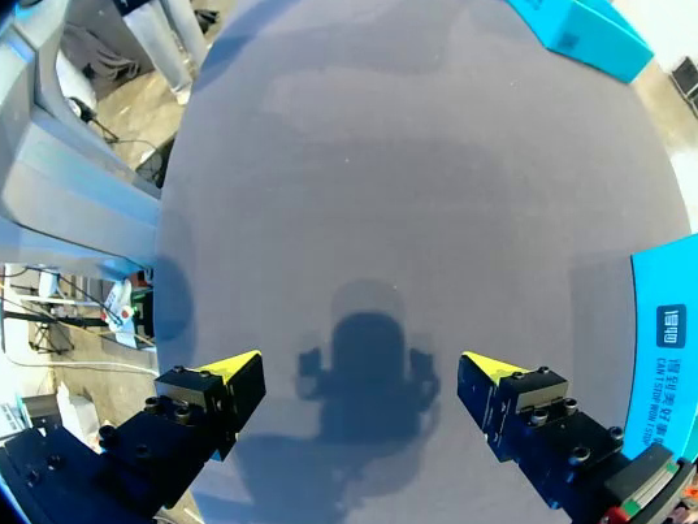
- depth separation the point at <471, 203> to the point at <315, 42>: 6 cm.
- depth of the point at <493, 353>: 24 cm.
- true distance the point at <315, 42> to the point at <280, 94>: 13 cm.
